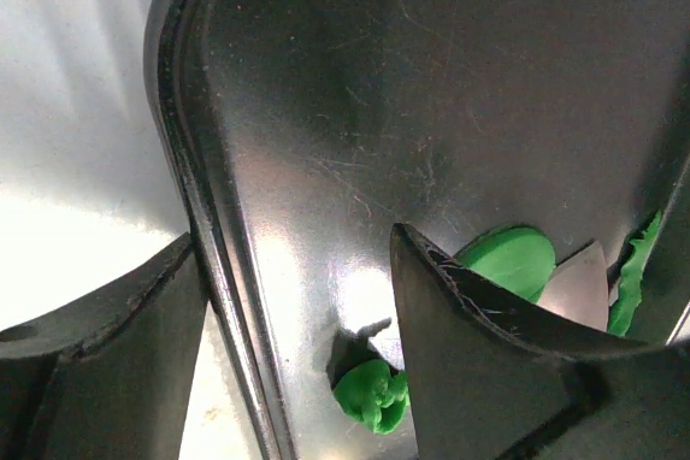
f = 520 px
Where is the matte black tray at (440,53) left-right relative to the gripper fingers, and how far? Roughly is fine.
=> About 4cm right, I think.
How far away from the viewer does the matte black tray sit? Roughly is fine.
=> The camera is 15cm from the matte black tray.
